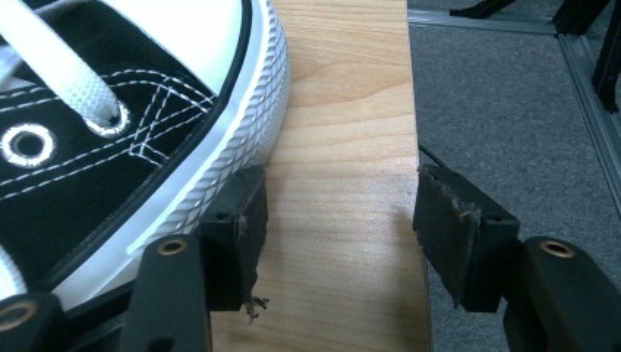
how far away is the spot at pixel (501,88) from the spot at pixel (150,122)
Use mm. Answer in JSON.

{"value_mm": 971}

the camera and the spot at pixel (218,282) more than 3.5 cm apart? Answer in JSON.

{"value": true}

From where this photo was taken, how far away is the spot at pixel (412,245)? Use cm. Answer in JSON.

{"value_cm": 10.9}

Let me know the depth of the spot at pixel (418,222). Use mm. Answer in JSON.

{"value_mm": 101}

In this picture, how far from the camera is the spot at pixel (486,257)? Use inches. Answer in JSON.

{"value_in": 2.7}

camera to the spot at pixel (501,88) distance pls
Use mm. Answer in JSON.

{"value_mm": 861}

